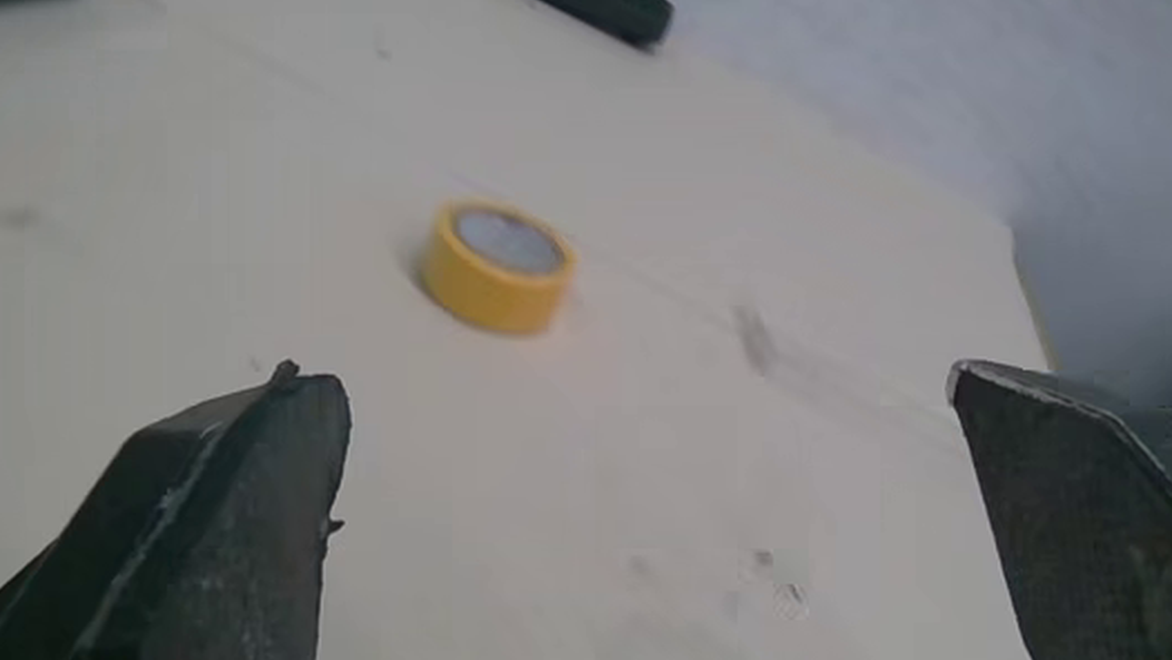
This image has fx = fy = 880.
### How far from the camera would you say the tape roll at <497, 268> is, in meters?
0.26m

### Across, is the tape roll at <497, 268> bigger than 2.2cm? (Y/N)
Y

